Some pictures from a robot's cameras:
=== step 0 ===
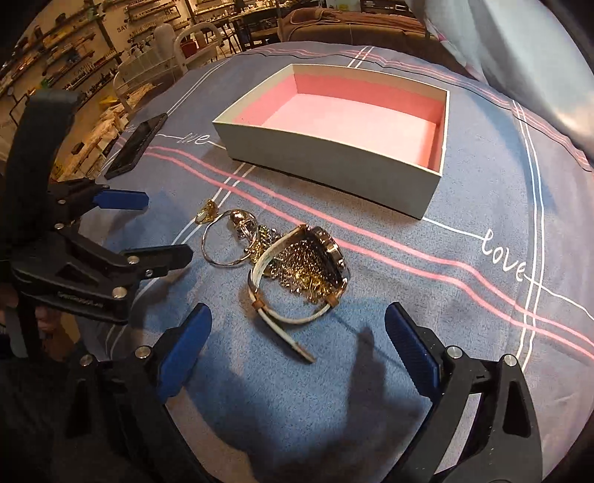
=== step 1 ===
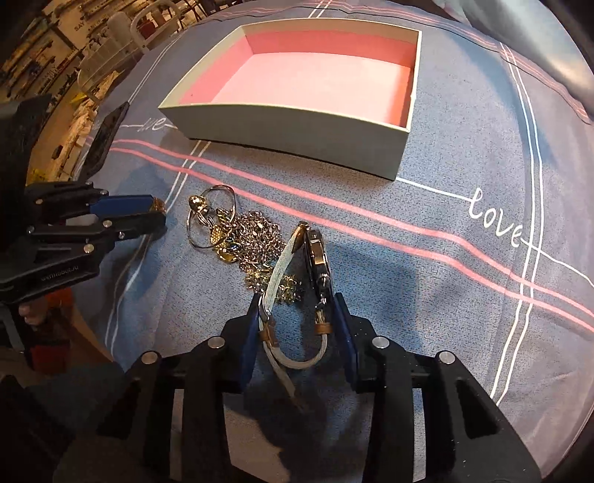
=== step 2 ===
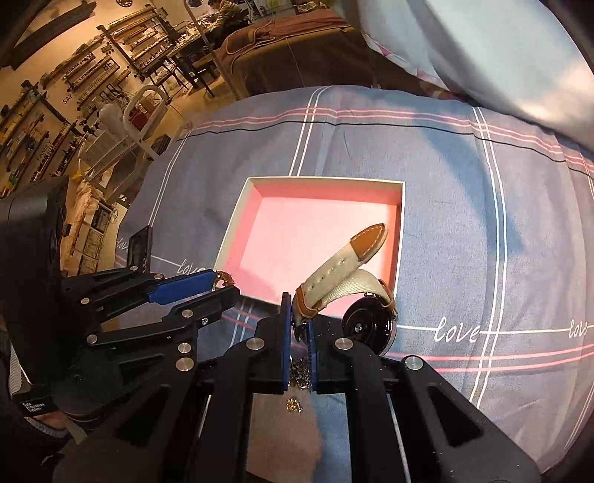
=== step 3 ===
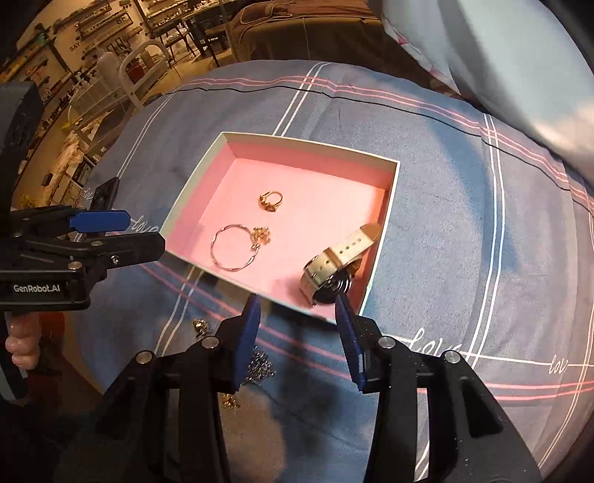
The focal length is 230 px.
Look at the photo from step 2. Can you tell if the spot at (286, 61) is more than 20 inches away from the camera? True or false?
true
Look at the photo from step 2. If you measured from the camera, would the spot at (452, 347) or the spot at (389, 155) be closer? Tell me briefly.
The spot at (452, 347) is nearer the lens.
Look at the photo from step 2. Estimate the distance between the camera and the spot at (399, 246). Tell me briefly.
7.8 inches.
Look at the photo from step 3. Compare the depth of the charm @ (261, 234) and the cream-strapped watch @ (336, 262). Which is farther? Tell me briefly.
I'd go with the charm.
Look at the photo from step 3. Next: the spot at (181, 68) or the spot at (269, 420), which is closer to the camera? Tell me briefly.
It's the spot at (269, 420).
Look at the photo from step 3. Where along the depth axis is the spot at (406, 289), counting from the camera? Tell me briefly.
I'd say 7.4 inches.
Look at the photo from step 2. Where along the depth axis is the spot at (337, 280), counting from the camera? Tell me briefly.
I'd estimate 4.0 inches.
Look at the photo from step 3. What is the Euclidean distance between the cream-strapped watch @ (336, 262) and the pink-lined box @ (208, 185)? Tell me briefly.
Close to 7.0 inches.
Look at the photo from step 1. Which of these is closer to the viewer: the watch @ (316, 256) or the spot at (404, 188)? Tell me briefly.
The closer one is the watch @ (316, 256).
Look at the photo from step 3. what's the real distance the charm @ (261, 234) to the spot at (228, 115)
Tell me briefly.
It comes to 8.7 inches.
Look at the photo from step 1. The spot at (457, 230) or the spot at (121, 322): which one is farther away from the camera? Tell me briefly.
The spot at (121, 322) lies farther out.
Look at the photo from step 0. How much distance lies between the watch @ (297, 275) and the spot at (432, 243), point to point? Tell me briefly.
Roughly 4.0 inches in a straight line.
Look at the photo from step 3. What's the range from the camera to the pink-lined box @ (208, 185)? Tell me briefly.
About 9.7 inches from the camera.
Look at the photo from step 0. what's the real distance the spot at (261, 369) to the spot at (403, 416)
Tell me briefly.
roughly 3.7 inches
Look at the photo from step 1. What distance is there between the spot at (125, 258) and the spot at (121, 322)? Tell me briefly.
Best guess: 2.4 inches.
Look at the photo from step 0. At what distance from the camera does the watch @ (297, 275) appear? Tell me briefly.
The watch @ (297, 275) sits about 5.9 inches away.
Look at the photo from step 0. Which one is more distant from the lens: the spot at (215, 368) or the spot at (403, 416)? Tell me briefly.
Looks like the spot at (215, 368).
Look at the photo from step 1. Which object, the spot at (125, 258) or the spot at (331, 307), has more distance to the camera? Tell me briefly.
The more distant is the spot at (125, 258).
